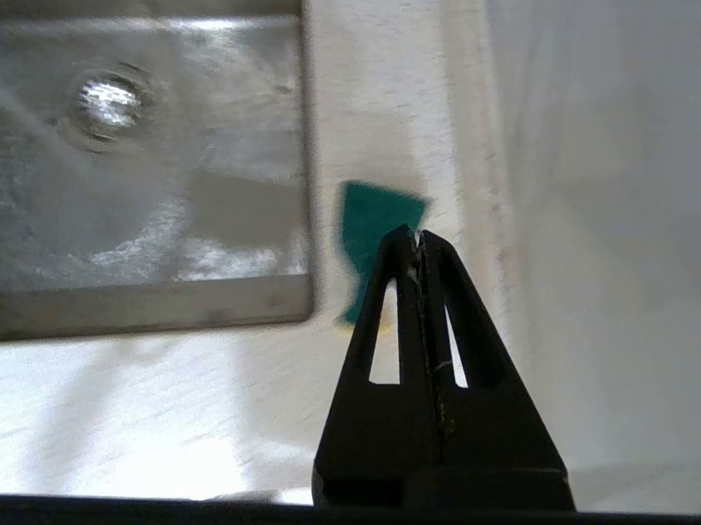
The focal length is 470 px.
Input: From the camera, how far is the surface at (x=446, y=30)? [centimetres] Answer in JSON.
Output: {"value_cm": 34.6}
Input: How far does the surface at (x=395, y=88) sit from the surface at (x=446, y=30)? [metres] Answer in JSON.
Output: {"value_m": 0.059}
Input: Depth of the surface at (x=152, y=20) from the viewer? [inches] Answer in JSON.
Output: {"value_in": 14.9}
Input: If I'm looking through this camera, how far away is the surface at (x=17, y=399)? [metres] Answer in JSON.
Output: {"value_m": 0.299}
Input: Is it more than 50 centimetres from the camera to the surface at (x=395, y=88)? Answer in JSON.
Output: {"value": false}
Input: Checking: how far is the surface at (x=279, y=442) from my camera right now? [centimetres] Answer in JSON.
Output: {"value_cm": 28.8}
